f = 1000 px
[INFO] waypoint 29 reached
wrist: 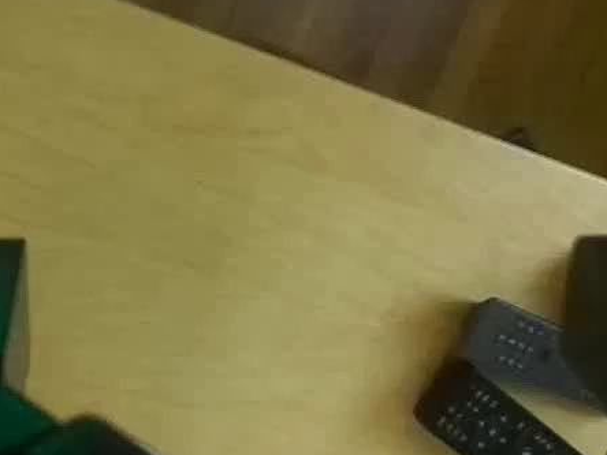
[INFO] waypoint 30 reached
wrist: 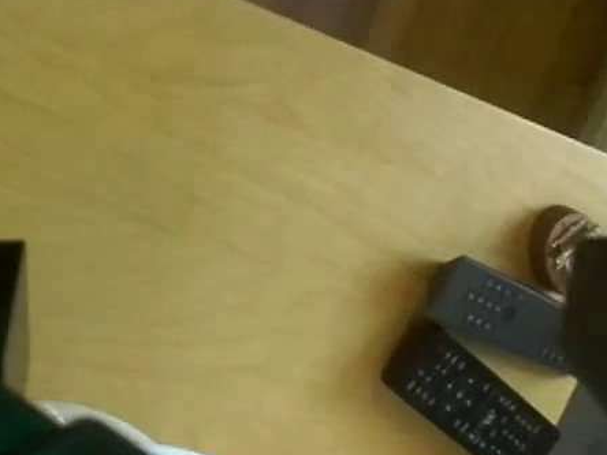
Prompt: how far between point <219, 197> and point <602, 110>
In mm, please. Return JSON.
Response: {"estimate_mm": 1246}

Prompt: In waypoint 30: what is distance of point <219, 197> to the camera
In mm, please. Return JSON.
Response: {"estimate_mm": 605}

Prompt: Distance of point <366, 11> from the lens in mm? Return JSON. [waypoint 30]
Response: {"estimate_mm": 1484}

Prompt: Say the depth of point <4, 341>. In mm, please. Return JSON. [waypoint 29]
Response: {"estimate_mm": 124}

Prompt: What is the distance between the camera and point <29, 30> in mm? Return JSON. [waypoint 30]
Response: {"estimate_mm": 509}

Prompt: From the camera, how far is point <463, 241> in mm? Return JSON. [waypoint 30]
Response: {"estimate_mm": 712}

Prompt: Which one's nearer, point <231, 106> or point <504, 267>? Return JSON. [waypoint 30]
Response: {"estimate": "point <231, 106>"}

